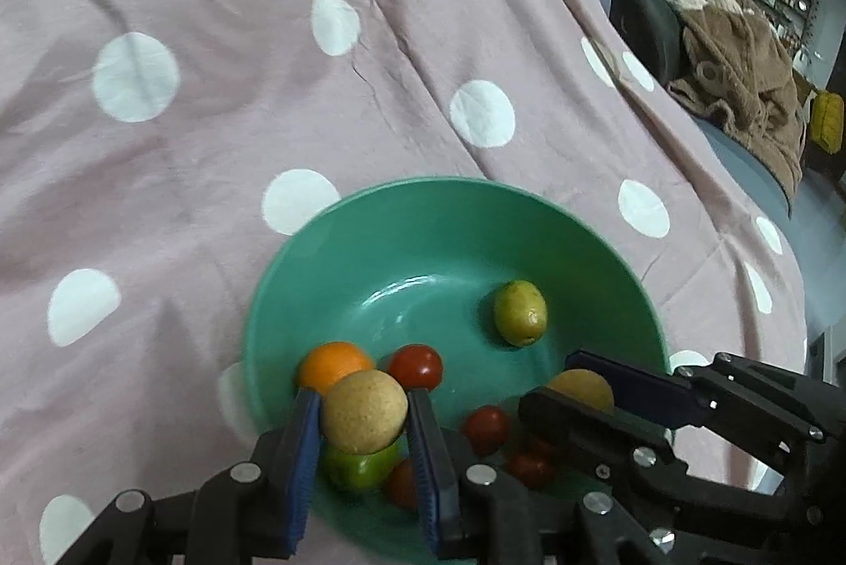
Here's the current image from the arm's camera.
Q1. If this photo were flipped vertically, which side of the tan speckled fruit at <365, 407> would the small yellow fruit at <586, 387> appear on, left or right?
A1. Right.

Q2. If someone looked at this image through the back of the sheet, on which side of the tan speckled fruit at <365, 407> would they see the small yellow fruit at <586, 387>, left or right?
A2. Left.

